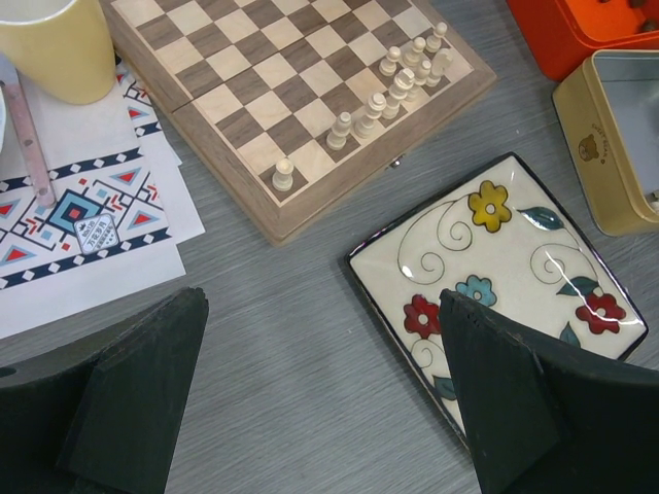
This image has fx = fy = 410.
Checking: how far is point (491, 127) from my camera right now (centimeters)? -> About 42.2 centimeters
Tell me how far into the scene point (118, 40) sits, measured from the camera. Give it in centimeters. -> About 34.9 centimeters
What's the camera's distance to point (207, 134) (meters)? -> About 0.338 meters
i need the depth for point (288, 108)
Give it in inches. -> About 14.1 inches
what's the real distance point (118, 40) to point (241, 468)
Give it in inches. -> About 14.5 inches
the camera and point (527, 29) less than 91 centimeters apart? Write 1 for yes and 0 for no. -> 1
